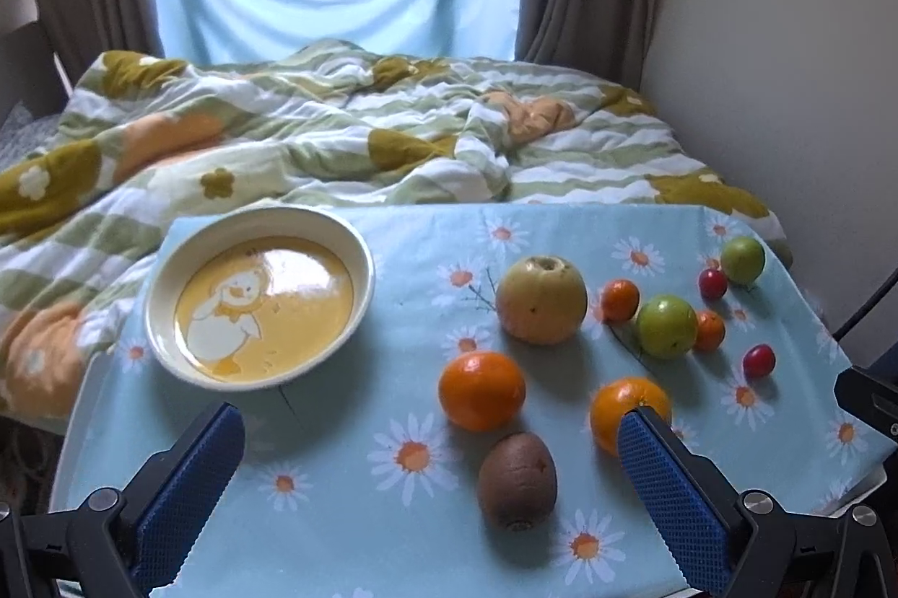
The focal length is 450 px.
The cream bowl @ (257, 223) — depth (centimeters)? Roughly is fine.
41 centimeters

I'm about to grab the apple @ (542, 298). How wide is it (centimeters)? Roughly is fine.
7 centimeters

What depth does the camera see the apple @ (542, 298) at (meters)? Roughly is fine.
0.32 meters

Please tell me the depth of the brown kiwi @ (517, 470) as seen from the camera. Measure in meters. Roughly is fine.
0.24 meters

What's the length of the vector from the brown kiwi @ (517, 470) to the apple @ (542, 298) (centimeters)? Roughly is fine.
13 centimeters

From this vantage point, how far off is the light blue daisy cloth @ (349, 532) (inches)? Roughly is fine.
10 inches

